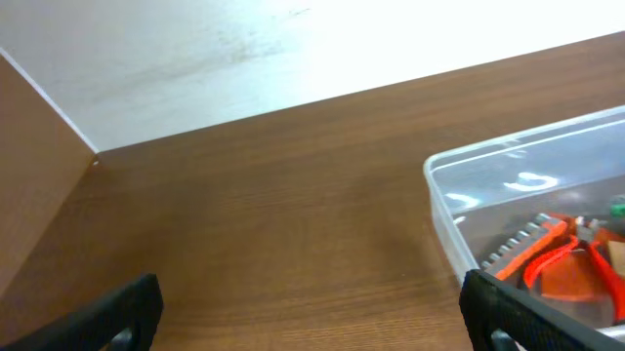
the container at (548, 169) approach depth from fingertips	0.247 m
the handle at (548, 258) approach depth from fingertips	0.172 m
the handle at (548, 258) left/right of gripper	Right
the container at (548, 169) lateral offset from jaws	Right 0.261 m
